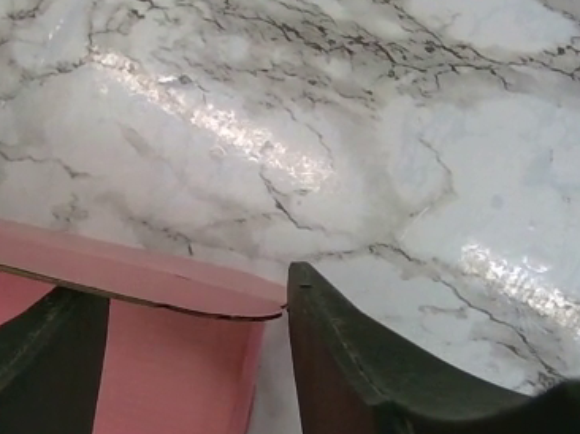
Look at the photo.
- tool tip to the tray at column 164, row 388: 0.103 metres
